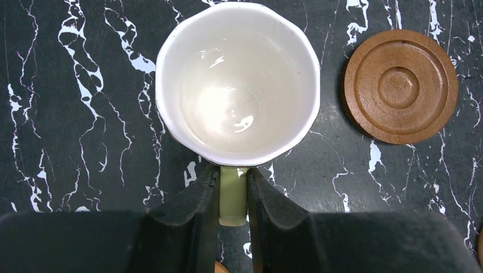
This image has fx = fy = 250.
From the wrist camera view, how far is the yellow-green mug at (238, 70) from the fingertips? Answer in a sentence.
The yellow-green mug is 2.3 inches away.
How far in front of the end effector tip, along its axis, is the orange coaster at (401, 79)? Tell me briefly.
4.5 inches forward.
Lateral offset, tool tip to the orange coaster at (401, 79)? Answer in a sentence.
It comes to 6.4 inches to the right.
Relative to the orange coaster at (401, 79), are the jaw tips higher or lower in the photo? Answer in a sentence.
The jaw tips are lower in the photo.
